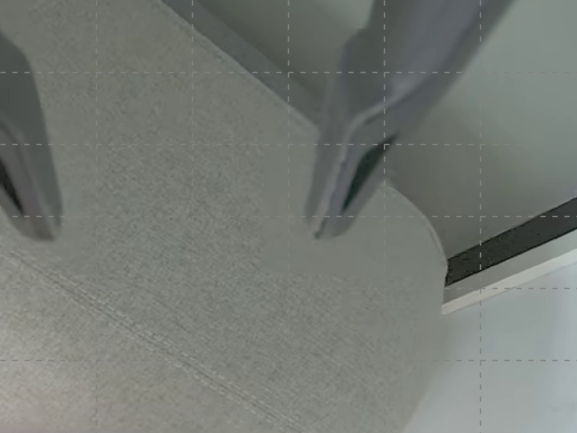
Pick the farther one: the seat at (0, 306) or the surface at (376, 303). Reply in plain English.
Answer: The farther one is the surface at (376, 303).
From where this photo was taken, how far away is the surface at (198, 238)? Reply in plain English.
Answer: Looks like 366 mm.
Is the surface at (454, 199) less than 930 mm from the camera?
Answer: yes
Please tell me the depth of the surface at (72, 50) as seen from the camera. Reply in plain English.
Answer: About 363 mm from the camera.
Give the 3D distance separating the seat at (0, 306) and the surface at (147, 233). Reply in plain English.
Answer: Just about 97 mm.
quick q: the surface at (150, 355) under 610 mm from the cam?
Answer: yes
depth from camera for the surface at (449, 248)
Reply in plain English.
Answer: About 697 mm.
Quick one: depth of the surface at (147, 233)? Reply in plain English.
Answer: Approximately 349 mm.
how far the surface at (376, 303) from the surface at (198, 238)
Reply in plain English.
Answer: roughly 145 mm
